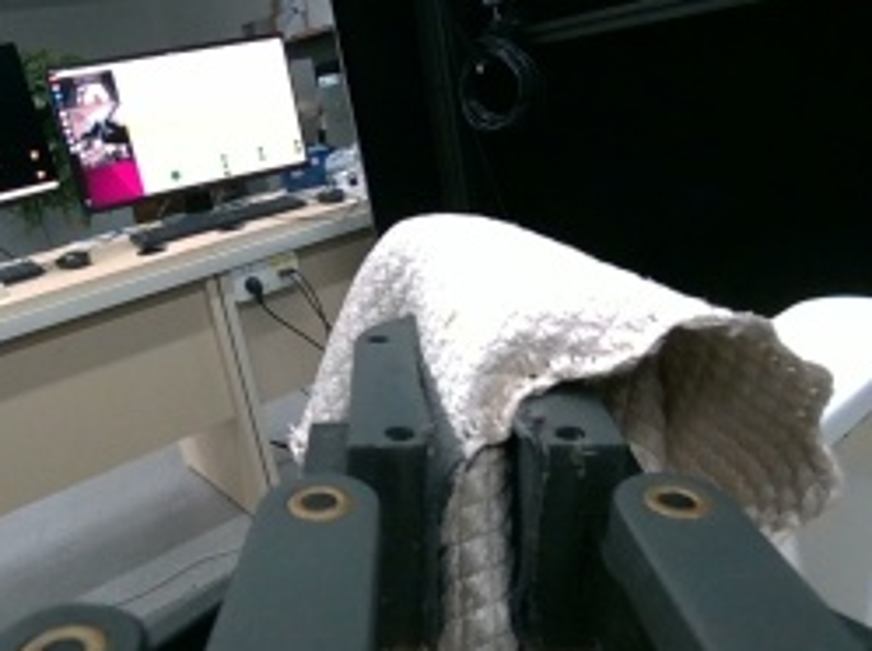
**Question:** For the monitor located at 176,120, is its width over 20 in?
**Answer:** No

**Question:** how long the monitor located at 176,120 is in inches?
**Answer:** About 23.2 in

**Question:** In this picture, how far from the camera is the monitor located at 176,120 in inches?
**Answer:** About 77.2 in

**Question:** Taking depth into account, what's the distance between the quilted cream cloth located at 537,320 and the monitor located at 176,120 in inches?
**Answer:** About 79.8 in

